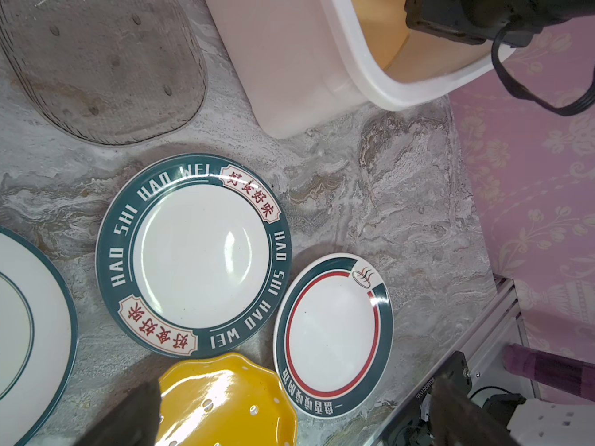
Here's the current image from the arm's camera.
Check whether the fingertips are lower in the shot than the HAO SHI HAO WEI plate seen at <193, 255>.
Yes.

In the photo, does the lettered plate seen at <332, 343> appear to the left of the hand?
No.

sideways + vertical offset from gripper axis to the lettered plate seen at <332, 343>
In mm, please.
Right: 47 mm, down: 205 mm.

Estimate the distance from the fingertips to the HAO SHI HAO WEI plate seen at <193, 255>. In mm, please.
222 mm.

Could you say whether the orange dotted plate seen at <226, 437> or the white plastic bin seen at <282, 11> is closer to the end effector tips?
The white plastic bin.

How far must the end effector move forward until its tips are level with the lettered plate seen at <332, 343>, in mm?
210 mm.

